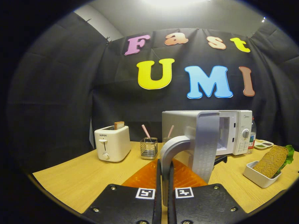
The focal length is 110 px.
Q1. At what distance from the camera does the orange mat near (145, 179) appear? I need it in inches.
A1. I'd estimate 3.4 inches.

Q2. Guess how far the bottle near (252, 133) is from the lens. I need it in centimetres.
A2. The camera is 31.3 centimetres from the bottle near (252, 133).

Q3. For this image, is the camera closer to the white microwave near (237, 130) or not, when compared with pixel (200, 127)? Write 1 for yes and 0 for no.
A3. 0

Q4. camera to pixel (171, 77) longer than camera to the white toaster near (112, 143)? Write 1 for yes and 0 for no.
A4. 1

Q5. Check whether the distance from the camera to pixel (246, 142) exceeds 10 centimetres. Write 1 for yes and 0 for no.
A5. 1

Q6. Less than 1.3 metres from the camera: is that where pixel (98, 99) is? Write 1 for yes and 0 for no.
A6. 1

